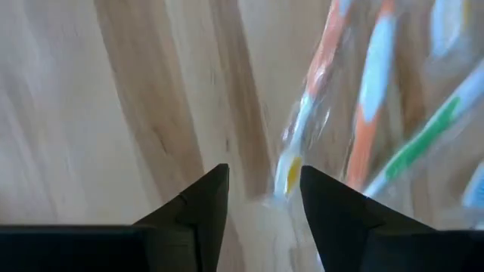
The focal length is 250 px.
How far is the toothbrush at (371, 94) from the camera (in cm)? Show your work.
True size: about 1.6 cm
Edges: (359, 92), (384, 97)
Size in pixels = sqrt((384 - 359)^2 + (97 - 92)^2) = 25 px
Distance = focal length * true size / size in pixels = 250 * 1.6 / 25 = 16.0 cm
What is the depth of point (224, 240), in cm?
17.1
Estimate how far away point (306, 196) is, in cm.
9.7
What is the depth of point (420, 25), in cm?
14.9
